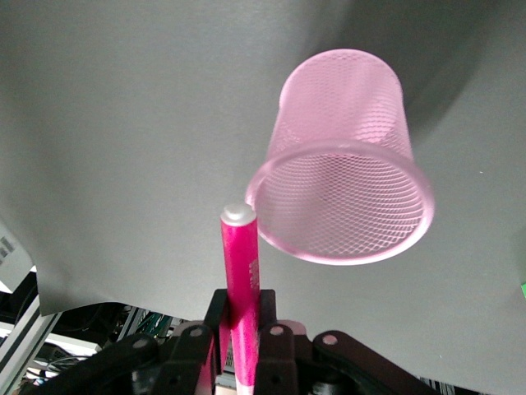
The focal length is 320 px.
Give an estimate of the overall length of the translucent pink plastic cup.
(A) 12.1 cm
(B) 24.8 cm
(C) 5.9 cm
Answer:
A
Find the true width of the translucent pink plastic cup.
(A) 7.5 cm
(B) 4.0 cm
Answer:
A
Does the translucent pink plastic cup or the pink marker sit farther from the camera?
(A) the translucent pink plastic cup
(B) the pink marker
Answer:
A
